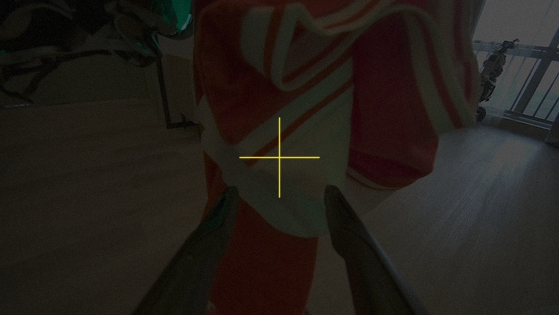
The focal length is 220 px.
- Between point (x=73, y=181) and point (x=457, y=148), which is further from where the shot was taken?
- Point (x=457, y=148) is more distant.
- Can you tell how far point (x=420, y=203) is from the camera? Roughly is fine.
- Depth: 42 inches.
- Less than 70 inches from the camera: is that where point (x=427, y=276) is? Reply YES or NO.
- YES
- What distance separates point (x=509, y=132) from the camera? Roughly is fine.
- Its depth is about 100 inches.
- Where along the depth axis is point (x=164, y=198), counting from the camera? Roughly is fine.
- The camera is 37 inches from point (x=164, y=198).
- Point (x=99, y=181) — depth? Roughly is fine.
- 40 inches.
